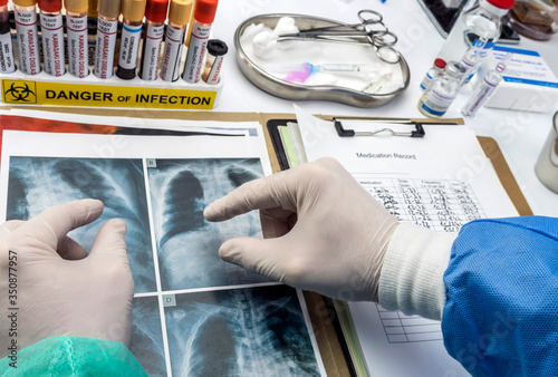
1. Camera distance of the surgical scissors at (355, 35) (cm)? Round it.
93 centimeters.
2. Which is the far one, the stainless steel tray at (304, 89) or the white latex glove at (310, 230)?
The more distant is the stainless steel tray.
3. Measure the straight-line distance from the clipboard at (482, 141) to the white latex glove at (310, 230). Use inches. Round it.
That's roughly 12 inches.
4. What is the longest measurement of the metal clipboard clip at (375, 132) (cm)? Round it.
It's about 10 centimeters long.
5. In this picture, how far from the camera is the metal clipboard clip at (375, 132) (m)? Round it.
The metal clipboard clip at (375, 132) sits about 0.84 meters away.
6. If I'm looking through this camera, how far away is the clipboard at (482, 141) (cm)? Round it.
I'd say 90 centimeters.
